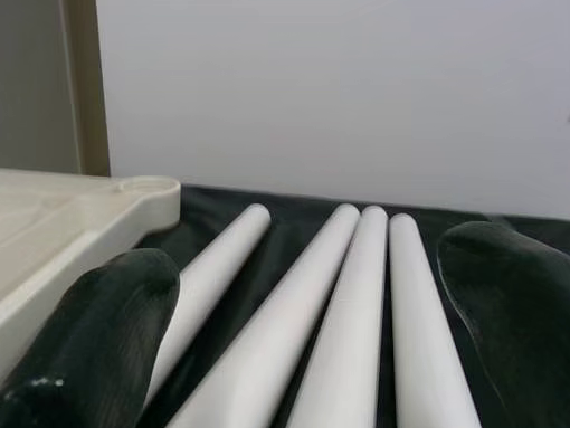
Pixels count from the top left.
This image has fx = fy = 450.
Relative to the camera, the spot at column 501, row 255 sits at a depth of 8.2 centimeters.
The camera sees the spot at column 253, row 197 at a depth of 50.5 centimeters.
From the viewpoint of this photo, the spot at column 98, row 397 is 6.2 centimeters away.
The segment joining the spot at column 543, row 313 and the spot at column 181, row 226 has a length of 37.1 centimeters.
Between the spot at column 543, row 313 and the spot at column 286, row 248, the one that lies farther from the camera is the spot at column 286, row 248.
The distance from the spot at column 286, row 248 to the spot at column 140, row 231 is 12.8 centimeters.
The spot at column 181, row 226 is at a depth of 41.5 centimeters.
